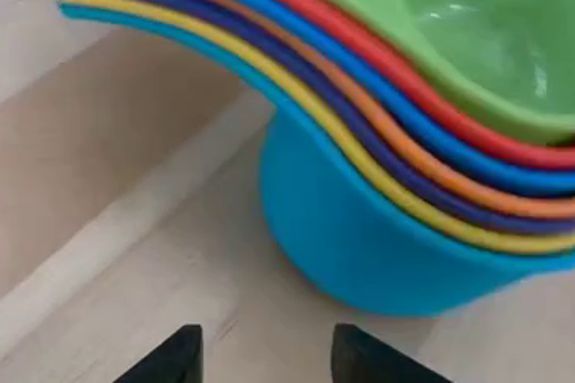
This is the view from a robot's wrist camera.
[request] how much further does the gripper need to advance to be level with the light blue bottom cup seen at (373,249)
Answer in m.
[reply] 0.013 m.
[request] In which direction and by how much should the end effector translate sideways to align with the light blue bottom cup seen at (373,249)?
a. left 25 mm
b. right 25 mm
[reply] b
